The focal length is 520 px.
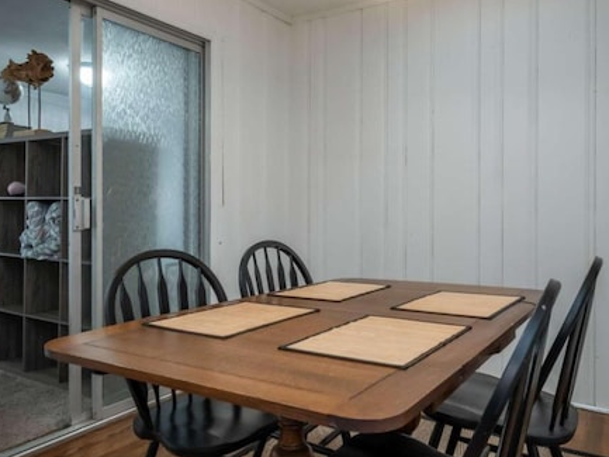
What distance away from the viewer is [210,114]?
2.99 m

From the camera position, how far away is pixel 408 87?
3173 millimetres

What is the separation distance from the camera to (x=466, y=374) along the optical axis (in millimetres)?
1103

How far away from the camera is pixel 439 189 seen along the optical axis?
10.1 feet

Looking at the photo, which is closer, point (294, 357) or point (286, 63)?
point (294, 357)

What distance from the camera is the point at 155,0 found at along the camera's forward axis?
2.62 m

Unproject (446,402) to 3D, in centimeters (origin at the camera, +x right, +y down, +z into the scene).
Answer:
(44, 54, 166)

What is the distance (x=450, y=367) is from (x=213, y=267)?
2114 mm

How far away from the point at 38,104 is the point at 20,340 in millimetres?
2462

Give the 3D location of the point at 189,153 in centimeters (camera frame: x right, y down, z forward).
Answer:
(-66, -43, 296)

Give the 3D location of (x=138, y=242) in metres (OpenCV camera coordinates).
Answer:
(-0.85, 0.07, 2.66)

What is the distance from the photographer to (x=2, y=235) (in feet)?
12.2

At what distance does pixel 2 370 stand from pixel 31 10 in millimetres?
2351

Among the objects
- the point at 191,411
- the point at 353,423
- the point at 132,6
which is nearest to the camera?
the point at 353,423

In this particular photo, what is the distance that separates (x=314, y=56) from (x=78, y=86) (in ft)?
5.52

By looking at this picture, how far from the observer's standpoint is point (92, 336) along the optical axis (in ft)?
4.27

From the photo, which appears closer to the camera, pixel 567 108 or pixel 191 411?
pixel 191 411

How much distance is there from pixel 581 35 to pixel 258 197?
2.02 m

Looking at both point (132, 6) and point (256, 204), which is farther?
point (256, 204)

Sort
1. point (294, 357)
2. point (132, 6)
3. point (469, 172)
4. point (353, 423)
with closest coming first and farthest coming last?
1. point (353, 423)
2. point (294, 357)
3. point (132, 6)
4. point (469, 172)

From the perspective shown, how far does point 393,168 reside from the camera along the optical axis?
325 cm

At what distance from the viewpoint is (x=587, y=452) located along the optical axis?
2.25 meters

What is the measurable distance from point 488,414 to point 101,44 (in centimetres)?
233
